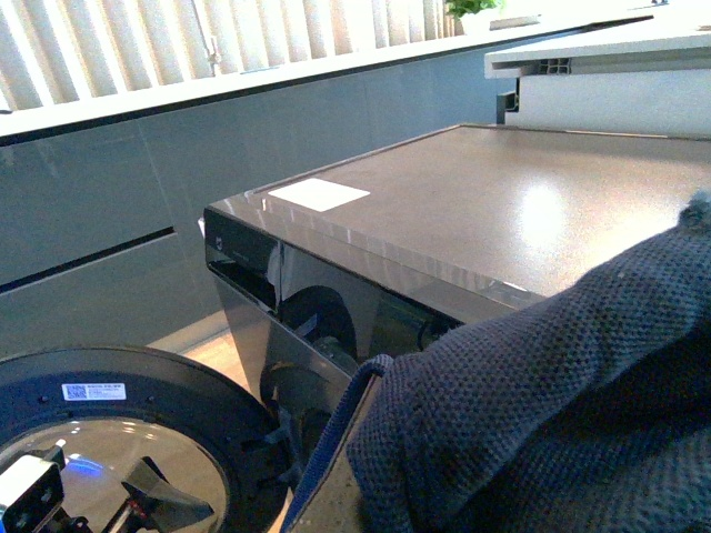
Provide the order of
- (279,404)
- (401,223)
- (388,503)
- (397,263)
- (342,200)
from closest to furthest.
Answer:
(388,503) → (397,263) → (401,223) → (342,200) → (279,404)

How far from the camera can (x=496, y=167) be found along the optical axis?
1.764 feet

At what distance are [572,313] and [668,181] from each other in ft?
1.494

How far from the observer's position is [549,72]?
65.5 centimetres

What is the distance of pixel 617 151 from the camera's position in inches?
20.59

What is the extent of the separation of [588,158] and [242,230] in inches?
16.11

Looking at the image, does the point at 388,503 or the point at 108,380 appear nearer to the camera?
the point at 388,503

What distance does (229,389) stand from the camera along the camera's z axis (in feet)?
1.974

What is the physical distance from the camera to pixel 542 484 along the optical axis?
0.205 ft

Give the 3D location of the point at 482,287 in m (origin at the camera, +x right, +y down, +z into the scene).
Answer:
(0.085, 0.010, 0.298)

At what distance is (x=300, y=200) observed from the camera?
51.8cm

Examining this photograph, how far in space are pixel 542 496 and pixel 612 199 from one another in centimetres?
40.9

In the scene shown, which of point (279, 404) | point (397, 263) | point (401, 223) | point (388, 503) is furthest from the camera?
point (279, 404)

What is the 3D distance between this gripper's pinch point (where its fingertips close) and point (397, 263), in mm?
250

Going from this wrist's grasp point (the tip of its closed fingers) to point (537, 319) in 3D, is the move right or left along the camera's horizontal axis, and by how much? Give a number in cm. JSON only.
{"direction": "right", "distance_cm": 1.9}

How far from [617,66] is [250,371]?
0.654m

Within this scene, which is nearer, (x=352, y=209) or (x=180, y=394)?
(x=352, y=209)

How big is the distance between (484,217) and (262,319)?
27.9 centimetres

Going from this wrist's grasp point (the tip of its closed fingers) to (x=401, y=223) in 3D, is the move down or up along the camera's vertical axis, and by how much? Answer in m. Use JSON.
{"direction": "up", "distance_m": 0.068}

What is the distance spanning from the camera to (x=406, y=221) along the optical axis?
42.2 cm

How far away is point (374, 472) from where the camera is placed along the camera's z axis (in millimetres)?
64

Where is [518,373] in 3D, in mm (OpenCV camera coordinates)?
(22, 14, 60)

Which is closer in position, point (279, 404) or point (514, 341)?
point (514, 341)

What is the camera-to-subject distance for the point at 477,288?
11.72 inches

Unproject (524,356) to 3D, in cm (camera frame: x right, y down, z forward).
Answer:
(2.3, 1.2, 6.1)

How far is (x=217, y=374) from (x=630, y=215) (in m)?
0.513

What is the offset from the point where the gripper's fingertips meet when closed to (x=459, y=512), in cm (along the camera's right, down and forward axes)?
(0.7, 1.2, -3.8)
